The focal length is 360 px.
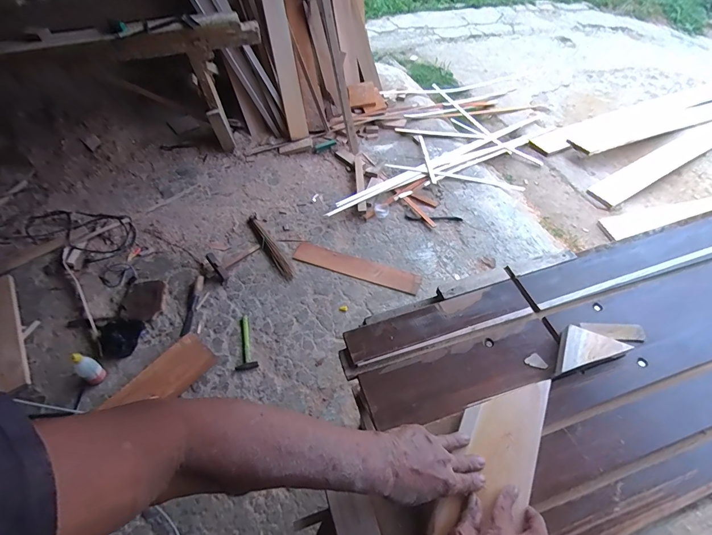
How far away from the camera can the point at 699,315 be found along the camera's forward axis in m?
0.65

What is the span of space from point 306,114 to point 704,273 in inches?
80.62

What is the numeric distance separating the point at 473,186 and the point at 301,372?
1363 mm

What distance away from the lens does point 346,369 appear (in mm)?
605

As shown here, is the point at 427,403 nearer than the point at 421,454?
No

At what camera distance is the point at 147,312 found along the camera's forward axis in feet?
5.19

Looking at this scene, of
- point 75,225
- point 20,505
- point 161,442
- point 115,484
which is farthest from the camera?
point 75,225

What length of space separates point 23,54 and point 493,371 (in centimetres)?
217.2

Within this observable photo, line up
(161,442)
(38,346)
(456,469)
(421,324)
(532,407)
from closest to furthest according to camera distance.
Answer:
(161,442) < (456,469) < (532,407) < (421,324) < (38,346)

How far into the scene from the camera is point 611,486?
49.1 cm

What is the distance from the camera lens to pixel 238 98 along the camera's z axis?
210.6cm

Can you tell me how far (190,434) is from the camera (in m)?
0.28

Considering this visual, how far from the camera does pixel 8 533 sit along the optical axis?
0.17m

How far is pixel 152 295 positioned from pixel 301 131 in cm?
127.5

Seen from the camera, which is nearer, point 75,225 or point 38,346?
point 38,346

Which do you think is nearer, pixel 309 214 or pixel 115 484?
pixel 115 484

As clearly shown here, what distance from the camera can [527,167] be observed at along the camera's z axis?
2.23m

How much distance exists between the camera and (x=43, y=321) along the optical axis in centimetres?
151.8

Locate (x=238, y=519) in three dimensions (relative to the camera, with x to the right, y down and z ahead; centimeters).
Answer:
(-37.1, 79.5, 114.2)

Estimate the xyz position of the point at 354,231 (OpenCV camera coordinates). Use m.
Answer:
(-0.010, -0.181, 1.840)

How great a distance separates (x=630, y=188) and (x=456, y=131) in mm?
1057

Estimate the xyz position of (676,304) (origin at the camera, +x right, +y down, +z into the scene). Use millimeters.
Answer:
(584, 67, 659)

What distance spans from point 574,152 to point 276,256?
1.98 metres
